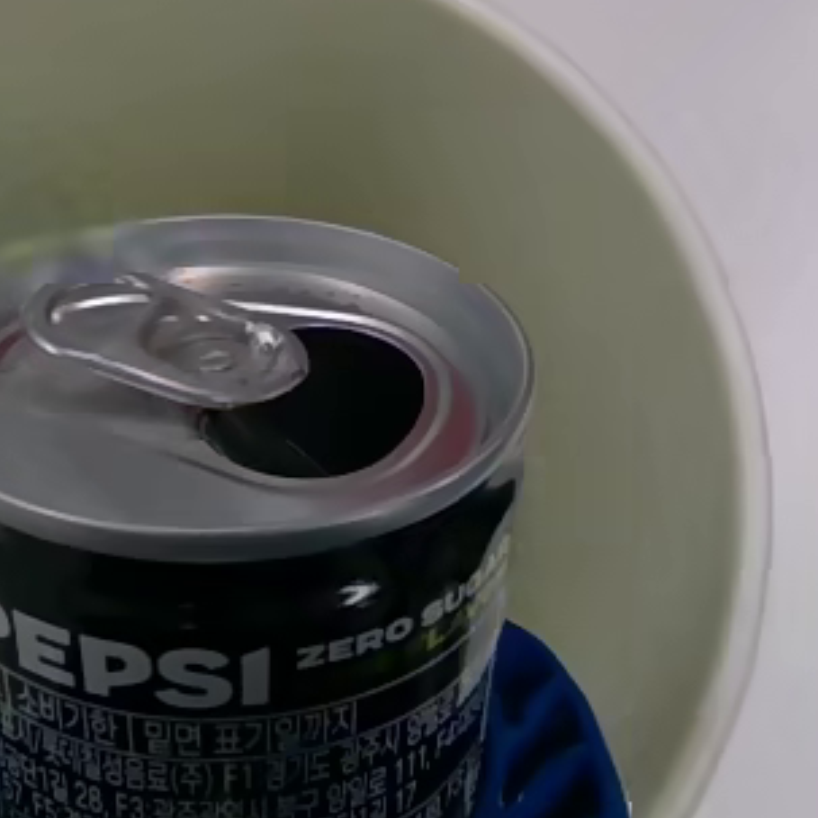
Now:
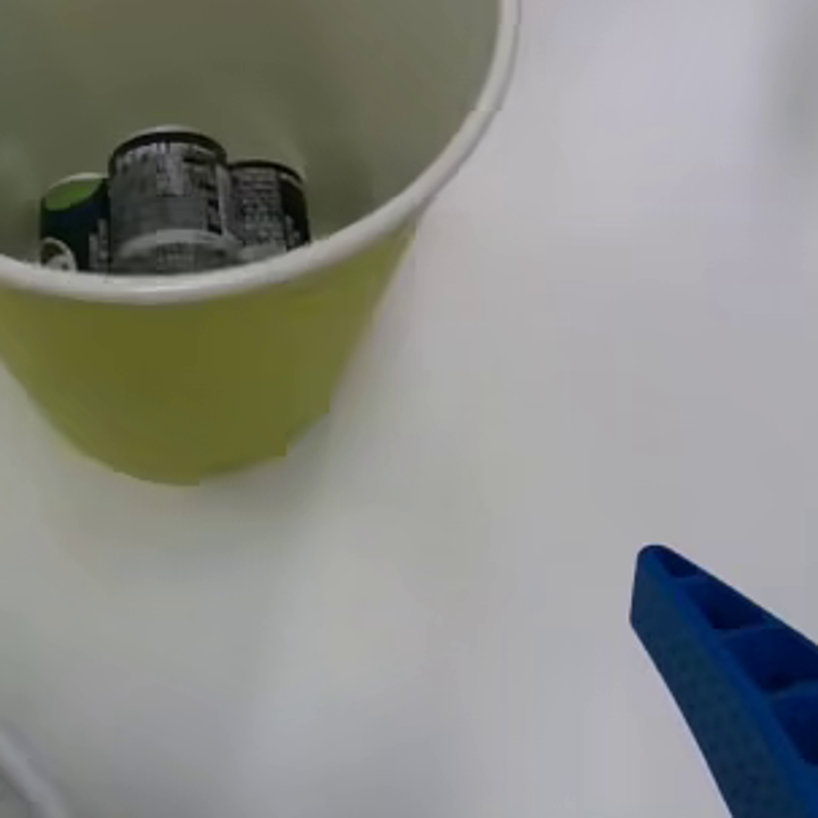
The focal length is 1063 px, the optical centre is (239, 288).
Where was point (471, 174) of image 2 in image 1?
hidden
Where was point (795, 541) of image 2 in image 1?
out of view
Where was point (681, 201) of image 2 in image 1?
out of view
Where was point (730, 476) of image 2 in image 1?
out of view
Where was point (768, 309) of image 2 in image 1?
out of view
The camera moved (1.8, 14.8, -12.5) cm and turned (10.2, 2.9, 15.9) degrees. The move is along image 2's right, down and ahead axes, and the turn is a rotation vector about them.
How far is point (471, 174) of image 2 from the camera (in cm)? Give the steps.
Same point in image 1: hidden, so can't triangulate
Estimated depth ~ 54.0 cm
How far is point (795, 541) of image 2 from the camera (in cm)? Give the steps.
Same point in image 1: out of view, so can't triangulate
Estimated depth ~ 45.4 cm
